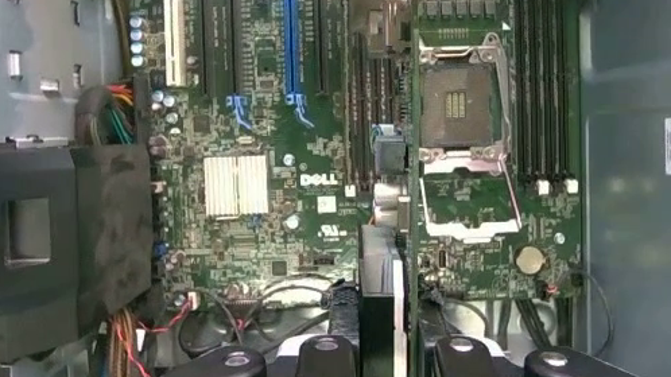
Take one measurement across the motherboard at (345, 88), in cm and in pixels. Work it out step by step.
True size ≈ 31.2 cm
Edge pixels: (135, 95), (577, 82)
Apparent size = √((577 − 135)² + (95 − 82)²) = 442 px
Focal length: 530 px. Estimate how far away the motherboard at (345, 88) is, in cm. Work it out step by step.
Distance from the camera = focal length × true size / apparent size = 530 × 31.2 / 442 = 37.4 cm
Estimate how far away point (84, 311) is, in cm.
27.2
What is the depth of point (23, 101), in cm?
26.4
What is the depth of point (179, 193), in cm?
38.0
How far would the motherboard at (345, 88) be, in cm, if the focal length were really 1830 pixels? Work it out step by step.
Distance from the camera = focal length × true size / apparent size = 1830 × 31.2 / 442 = 129.2 cm
